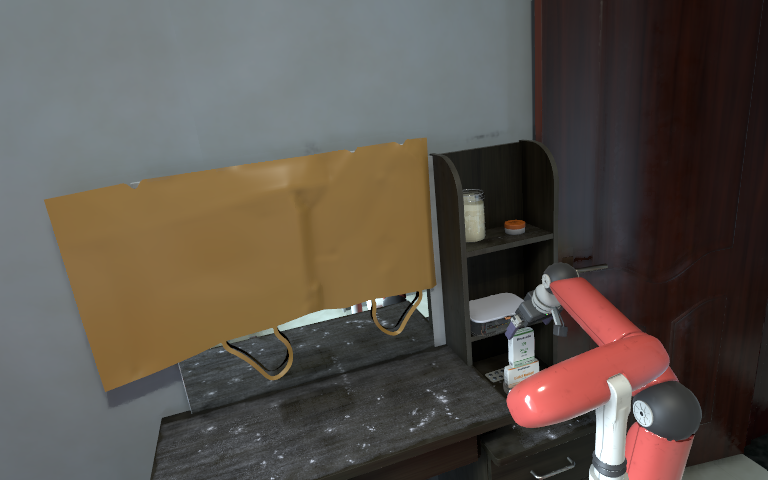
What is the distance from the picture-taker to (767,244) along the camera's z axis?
5.355ft

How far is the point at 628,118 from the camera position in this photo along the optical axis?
1.41m

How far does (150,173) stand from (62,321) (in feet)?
1.44

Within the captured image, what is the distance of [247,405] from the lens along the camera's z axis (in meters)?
1.30

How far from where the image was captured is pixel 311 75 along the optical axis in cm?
123.4

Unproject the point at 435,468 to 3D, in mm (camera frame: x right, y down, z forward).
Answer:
(128, 568, 1176)

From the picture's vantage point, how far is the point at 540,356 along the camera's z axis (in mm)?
1535

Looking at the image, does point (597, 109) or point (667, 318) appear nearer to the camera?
point (597, 109)

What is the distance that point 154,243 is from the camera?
3.712 feet

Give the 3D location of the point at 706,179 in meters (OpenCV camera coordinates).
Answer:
(1.029, -0.193, 1.511)

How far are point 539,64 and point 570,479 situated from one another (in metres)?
1.16

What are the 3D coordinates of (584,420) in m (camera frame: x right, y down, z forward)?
(0.530, 0.477, 1.252)

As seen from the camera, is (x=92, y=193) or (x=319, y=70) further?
(x=319, y=70)

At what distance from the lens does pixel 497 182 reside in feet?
4.65

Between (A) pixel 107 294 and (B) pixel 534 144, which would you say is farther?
(B) pixel 534 144

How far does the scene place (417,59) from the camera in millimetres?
1312

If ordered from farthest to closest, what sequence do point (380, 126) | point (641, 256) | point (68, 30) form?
point (641, 256)
point (380, 126)
point (68, 30)

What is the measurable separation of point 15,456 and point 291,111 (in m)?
1.16

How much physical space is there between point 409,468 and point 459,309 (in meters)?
0.44

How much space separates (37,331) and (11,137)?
1.557ft

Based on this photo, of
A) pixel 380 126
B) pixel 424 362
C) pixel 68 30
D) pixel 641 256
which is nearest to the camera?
pixel 68 30

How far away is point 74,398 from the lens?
1.25 m

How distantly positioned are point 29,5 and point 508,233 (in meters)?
1.27
